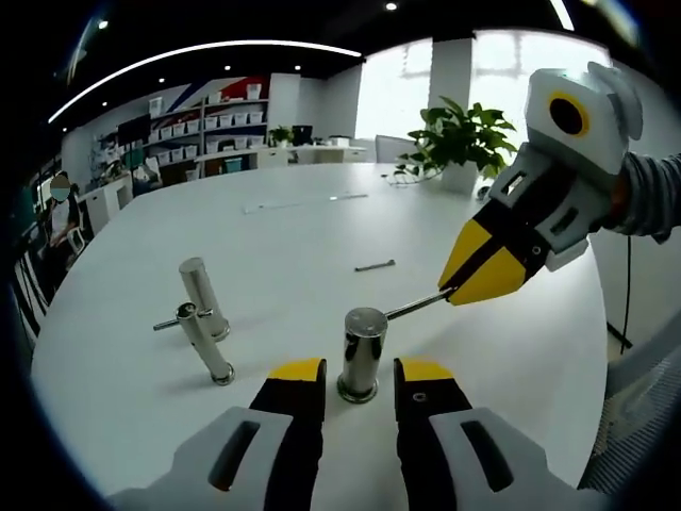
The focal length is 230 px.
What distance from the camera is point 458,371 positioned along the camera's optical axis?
14.3cm

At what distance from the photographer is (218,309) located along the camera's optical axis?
148mm

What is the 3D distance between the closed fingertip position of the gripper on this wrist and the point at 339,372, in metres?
0.034

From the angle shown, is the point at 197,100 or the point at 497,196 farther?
the point at 197,100

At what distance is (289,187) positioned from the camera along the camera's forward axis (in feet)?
1.896

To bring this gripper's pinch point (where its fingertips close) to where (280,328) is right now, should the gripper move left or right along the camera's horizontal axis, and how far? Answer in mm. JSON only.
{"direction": "left", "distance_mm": 64}

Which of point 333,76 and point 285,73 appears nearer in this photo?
point 285,73

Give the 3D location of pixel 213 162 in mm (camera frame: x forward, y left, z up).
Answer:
(3561, 2836, 1973)

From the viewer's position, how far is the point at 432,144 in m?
0.704

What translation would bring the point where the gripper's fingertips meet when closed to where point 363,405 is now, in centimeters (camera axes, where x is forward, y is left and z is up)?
(0.5, -0.2, -3.2)

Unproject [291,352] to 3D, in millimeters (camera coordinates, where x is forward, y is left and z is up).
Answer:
(150, 46, -67)

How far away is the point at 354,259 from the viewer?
0.895 ft

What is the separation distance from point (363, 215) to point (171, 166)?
16.927ft

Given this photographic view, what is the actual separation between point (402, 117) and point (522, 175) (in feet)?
12.337

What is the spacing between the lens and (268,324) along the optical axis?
17.2 cm

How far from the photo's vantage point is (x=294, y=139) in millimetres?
3180

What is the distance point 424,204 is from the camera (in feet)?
1.721

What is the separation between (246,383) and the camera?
0.122 metres

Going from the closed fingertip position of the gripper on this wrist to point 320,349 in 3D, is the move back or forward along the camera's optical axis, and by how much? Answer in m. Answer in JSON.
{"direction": "forward", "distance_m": 0.041}

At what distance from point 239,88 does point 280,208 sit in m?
5.463

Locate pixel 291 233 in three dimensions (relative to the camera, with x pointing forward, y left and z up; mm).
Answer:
(324, 94, 40)

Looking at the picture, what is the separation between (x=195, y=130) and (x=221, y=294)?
16.909 feet

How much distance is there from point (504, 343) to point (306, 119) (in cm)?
590.8

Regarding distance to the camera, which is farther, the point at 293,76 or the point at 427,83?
the point at 293,76

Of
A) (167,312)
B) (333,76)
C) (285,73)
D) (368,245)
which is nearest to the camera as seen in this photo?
(167,312)

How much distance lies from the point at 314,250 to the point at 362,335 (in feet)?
0.667

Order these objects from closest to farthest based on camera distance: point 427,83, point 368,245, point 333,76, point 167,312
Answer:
point 167,312
point 368,245
point 427,83
point 333,76
